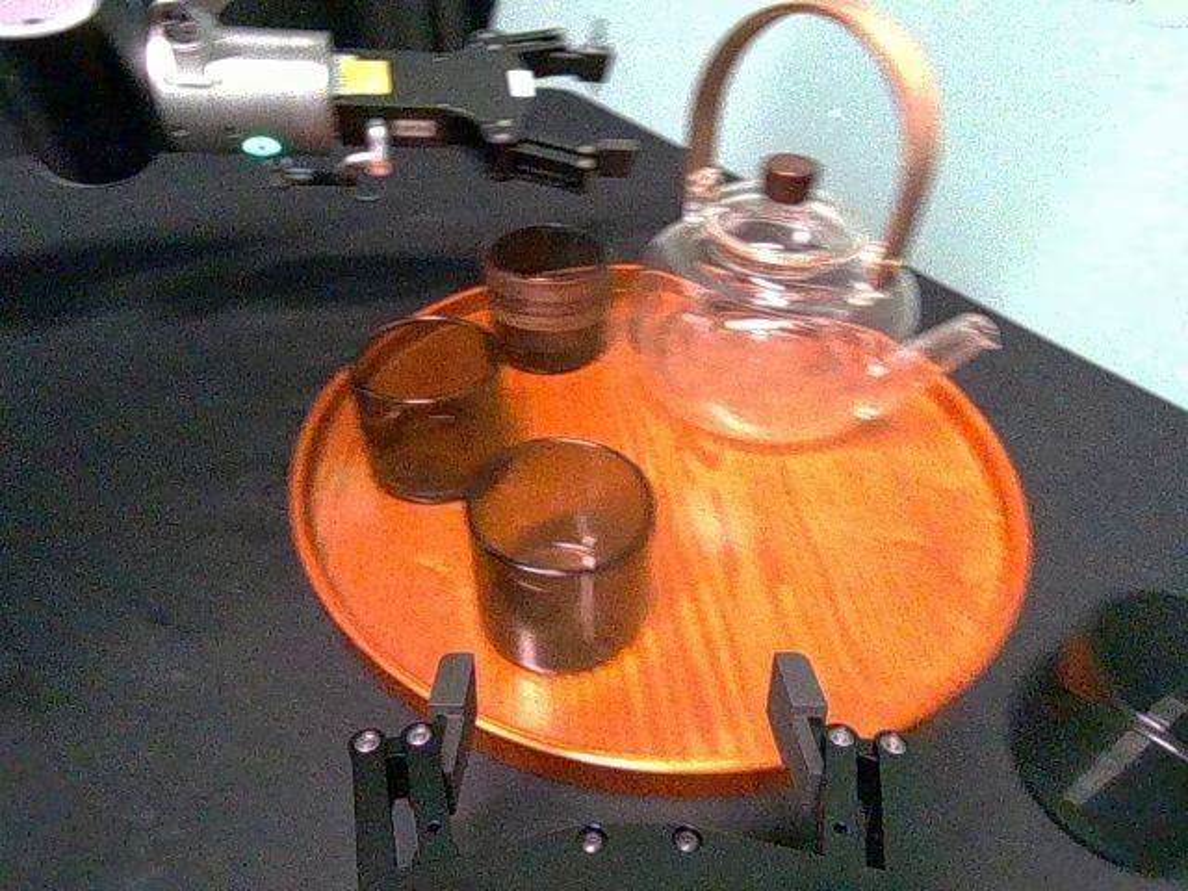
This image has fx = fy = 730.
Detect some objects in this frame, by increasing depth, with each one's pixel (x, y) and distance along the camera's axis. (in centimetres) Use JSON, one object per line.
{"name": "brown glass cup", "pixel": [561, 529], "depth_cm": 30.9}
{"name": "round wooden tray", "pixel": [893, 554], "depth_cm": 31.4}
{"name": "glass teapot", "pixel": [760, 314], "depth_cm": 33.3}
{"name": "brown glass cup", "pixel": [426, 387], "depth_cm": 35.6}
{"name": "brown glass cup", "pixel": [548, 284], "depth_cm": 37.3}

